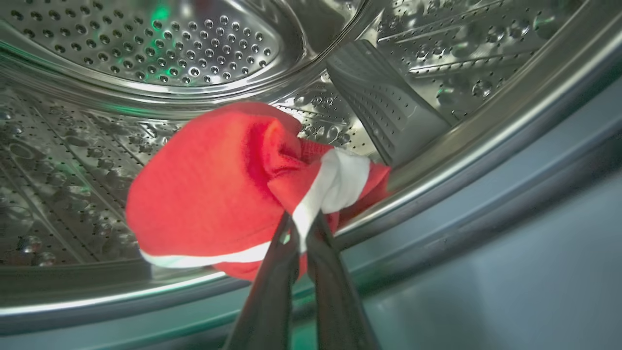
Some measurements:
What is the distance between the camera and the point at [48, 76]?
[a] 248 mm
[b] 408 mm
[a] 248 mm
